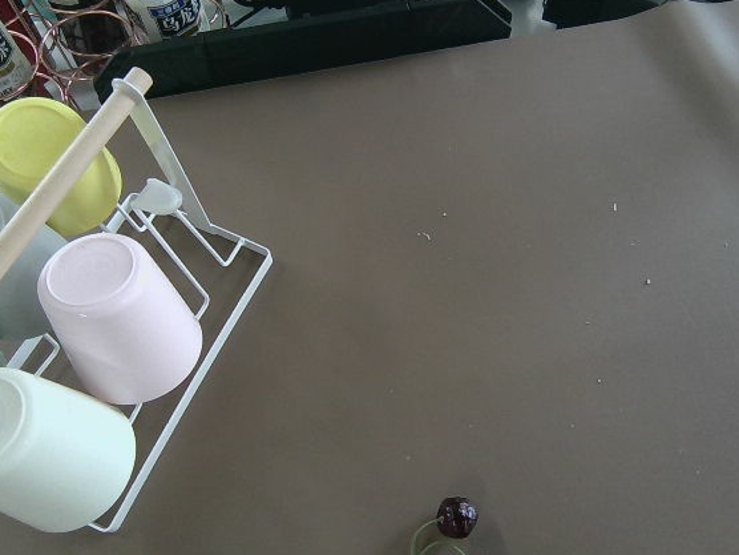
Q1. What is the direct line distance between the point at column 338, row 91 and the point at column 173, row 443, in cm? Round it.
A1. Approx. 34 cm

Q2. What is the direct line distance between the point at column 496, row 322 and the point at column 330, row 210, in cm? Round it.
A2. Approx. 17 cm

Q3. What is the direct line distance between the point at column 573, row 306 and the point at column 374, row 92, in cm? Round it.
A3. Approx. 26 cm

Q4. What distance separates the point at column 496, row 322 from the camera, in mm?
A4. Approx. 480 mm

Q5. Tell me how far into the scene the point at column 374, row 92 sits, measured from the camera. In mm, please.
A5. Approx. 571 mm

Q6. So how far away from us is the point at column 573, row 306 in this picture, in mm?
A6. Approx. 486 mm

